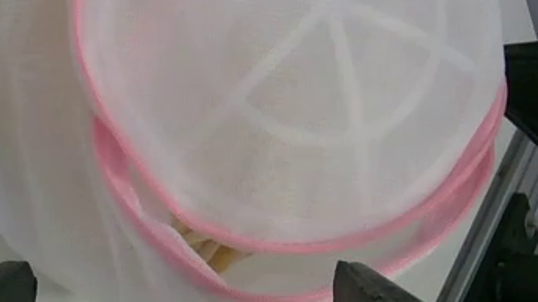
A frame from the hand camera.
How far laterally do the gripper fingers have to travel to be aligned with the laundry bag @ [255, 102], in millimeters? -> Right 21 millimeters.
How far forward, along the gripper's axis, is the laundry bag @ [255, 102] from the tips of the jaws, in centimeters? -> 5.6 centimeters.
